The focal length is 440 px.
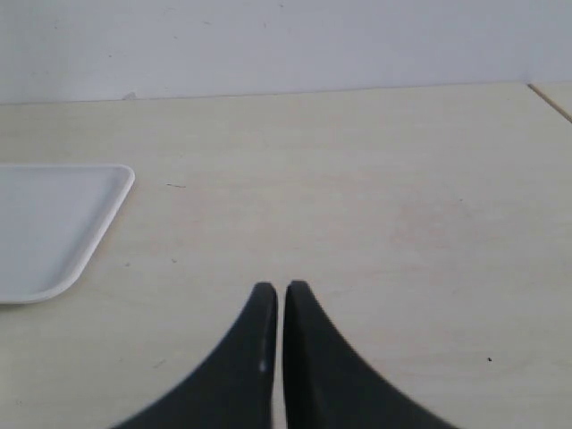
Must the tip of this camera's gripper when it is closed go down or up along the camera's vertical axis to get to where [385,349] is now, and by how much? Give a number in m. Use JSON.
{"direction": "down", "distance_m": 0.073}

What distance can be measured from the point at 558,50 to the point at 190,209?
0.586m

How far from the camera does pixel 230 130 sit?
58.5 centimetres

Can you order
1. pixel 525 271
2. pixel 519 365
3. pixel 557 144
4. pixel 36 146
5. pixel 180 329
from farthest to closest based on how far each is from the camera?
pixel 36 146 > pixel 557 144 > pixel 525 271 > pixel 180 329 > pixel 519 365

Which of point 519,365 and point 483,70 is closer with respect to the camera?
point 519,365

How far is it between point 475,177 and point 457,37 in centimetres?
27.3

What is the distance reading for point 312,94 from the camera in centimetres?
67.6

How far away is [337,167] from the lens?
0.499 meters

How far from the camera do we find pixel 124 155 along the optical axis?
542 millimetres

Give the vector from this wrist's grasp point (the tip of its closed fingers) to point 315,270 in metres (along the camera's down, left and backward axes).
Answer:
(0.030, -0.026, -0.246)

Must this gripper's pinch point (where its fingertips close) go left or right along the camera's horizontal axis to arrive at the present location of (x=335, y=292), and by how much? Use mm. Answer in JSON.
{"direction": "right", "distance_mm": 40}

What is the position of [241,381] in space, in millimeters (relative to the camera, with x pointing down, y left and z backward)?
(30, 7, -71)

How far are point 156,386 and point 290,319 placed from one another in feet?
0.747

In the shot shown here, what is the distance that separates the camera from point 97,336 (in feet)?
1.054

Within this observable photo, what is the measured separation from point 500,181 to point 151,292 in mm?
361

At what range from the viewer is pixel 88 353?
1.018 ft

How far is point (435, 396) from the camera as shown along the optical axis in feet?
0.902

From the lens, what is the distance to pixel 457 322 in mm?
319

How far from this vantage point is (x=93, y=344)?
316 mm

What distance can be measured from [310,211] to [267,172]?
87mm

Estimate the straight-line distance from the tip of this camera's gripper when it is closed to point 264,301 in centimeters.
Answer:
1.9

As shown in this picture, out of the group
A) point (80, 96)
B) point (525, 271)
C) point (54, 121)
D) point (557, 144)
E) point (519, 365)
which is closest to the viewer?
point (519, 365)

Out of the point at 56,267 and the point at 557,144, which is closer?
the point at 56,267

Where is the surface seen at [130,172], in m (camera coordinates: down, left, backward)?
(-0.027, 0.172, -0.490)

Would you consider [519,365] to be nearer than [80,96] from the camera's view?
Yes

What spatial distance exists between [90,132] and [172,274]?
32.1cm

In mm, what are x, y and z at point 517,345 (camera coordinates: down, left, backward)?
(101, -158, -302)
